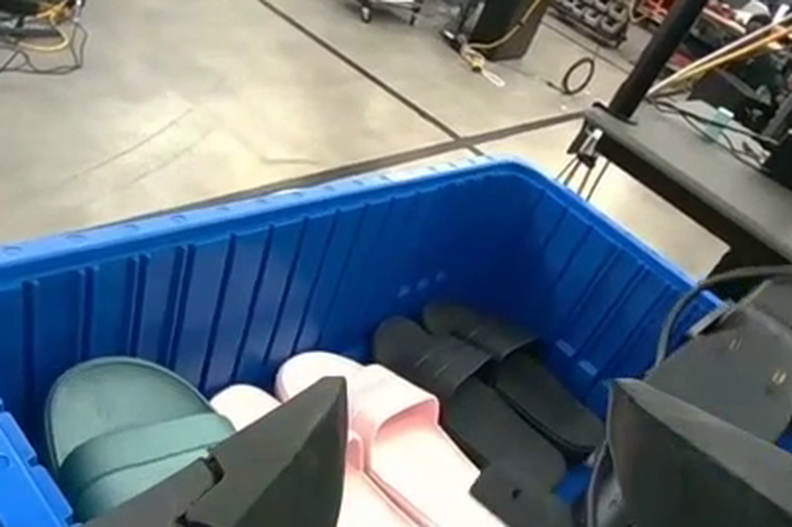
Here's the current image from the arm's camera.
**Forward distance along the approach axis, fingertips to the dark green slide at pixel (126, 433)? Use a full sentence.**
The forward offset of the dark green slide at pixel (126, 433) from the gripper's fingertips along the approach axis is 195 millimetres.

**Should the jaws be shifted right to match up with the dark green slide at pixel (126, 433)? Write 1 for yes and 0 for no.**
0

